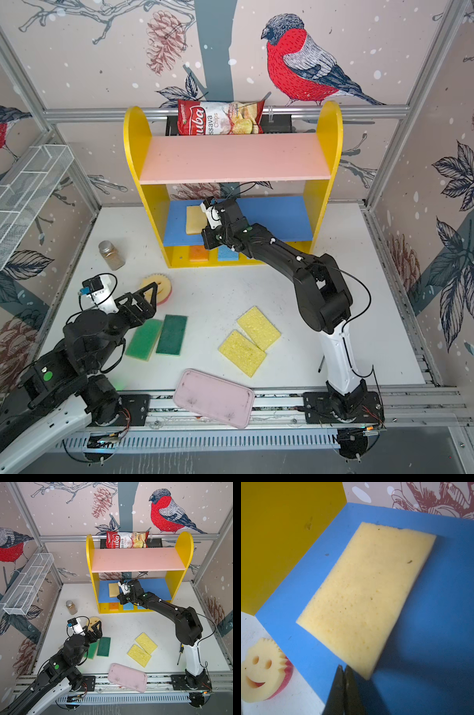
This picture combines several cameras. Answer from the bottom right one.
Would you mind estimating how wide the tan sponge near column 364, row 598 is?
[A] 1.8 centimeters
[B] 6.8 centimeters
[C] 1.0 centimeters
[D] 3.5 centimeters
[B] 6.8 centimeters
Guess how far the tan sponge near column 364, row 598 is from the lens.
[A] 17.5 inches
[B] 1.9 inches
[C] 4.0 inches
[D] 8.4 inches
[C] 4.0 inches
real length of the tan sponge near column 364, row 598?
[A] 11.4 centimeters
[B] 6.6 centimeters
[A] 11.4 centimeters
